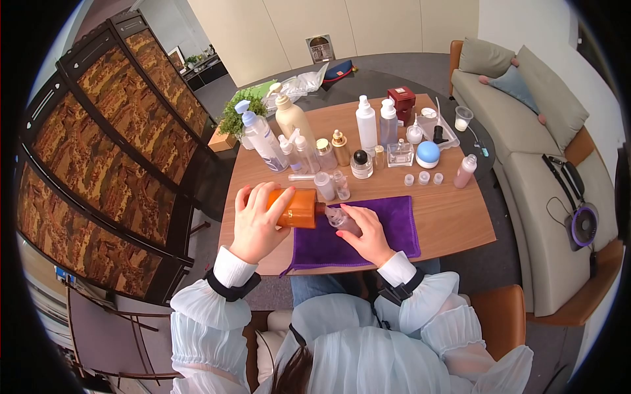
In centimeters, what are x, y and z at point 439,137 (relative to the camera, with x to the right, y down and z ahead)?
(32.0, -15.9, 47.9)

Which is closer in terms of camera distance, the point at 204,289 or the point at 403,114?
the point at 204,289

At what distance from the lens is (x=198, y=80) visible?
285.4 centimetres

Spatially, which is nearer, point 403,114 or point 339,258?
point 339,258

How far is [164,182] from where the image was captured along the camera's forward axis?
45.40 inches

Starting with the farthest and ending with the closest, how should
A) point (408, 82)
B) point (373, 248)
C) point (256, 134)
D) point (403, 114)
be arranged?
point (408, 82)
point (403, 114)
point (256, 134)
point (373, 248)

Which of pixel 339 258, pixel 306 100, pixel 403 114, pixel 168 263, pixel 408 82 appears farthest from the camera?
pixel 168 263

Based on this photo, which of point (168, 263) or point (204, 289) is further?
point (168, 263)

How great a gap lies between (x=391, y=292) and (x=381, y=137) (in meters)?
0.39

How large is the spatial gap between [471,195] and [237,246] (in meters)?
0.53

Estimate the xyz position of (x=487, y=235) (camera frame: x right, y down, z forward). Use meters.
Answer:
(0.386, 0.098, 0.352)

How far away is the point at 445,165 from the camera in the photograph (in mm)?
466

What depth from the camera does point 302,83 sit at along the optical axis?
82.6 centimetres

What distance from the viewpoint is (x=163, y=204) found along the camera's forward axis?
3.461ft

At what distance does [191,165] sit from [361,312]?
167.7cm

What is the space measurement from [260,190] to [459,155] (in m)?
0.53

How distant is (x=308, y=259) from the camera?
0.43 m

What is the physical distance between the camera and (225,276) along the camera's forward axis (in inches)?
10.74

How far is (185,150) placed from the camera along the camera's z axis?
4.280ft

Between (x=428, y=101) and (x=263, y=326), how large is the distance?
99.5 cm

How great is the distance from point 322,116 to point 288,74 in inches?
73.84

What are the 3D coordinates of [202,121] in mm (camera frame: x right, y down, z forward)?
(-1115, -663, 1521)

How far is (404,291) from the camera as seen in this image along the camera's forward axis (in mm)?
336
